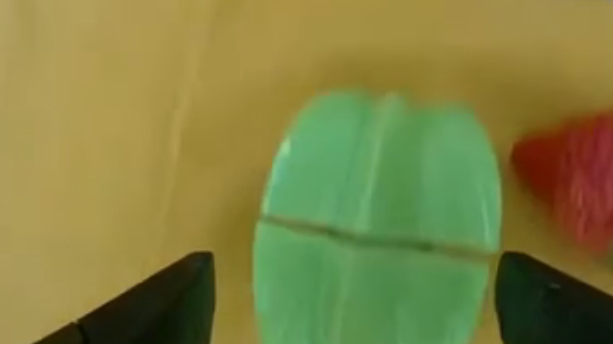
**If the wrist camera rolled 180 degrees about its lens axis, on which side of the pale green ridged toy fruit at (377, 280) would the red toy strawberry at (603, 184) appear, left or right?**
left

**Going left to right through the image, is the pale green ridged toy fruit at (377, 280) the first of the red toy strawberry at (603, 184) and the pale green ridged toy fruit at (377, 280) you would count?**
yes

